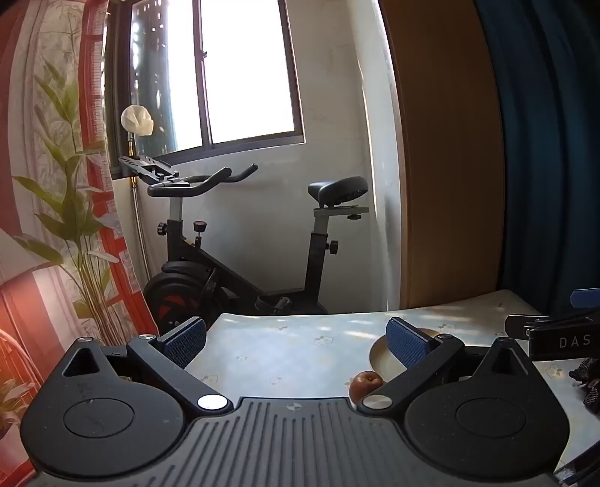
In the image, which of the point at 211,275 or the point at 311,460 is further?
the point at 211,275

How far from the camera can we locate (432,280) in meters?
0.730

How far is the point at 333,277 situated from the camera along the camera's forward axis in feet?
4.614

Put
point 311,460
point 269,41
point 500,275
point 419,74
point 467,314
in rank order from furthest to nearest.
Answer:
point 269,41 > point 500,275 > point 467,314 > point 419,74 > point 311,460

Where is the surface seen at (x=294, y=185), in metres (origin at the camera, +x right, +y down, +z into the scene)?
(0.001, -0.315, 1.268)

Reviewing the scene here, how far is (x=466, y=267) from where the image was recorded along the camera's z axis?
2.326 feet

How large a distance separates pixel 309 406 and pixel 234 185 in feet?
4.309

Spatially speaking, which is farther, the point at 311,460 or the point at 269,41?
the point at 269,41

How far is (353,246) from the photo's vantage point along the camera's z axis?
1351mm

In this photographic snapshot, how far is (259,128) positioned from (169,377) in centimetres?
141.4

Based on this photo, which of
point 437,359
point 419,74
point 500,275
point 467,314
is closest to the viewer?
point 437,359

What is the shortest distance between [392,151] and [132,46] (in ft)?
5.132

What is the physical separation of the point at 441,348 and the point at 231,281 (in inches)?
43.21

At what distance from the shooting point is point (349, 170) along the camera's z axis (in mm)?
1223

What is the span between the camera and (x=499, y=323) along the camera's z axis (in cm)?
56.1

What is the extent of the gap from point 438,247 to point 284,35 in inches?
47.33

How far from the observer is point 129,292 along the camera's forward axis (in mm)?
817

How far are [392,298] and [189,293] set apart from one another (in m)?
0.825

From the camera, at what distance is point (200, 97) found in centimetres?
122.6

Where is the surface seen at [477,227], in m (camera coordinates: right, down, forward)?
(0.516, -0.074, 0.667)

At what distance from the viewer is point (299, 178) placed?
49.53 inches

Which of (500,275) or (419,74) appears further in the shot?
(500,275)

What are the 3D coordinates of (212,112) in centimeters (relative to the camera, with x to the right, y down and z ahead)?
(-42.6, -73.5, 128.1)
